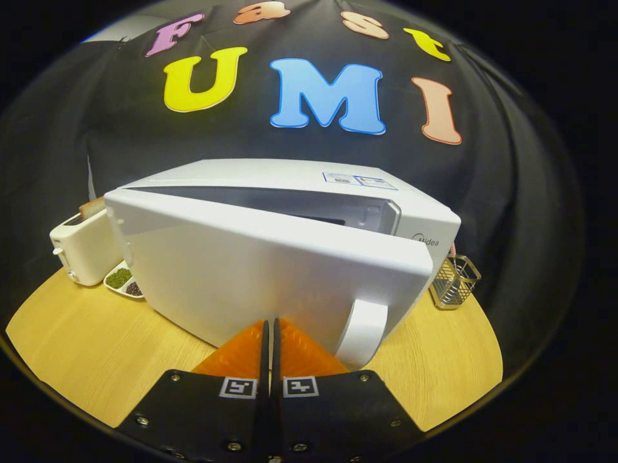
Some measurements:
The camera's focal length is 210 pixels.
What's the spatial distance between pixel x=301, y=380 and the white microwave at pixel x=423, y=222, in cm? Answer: 15.4 centimeters
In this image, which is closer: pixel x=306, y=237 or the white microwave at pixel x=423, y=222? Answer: Pixel x=306, y=237, by the look of it.
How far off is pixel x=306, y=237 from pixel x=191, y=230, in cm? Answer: The distance is about 8.0 centimeters.
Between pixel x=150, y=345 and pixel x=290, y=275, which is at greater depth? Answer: Probably pixel x=150, y=345.
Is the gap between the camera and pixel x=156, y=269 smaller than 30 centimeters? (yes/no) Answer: Yes
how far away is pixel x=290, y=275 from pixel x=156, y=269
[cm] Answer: Close to 15.7 centimeters.
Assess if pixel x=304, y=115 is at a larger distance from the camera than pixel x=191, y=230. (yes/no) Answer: Yes
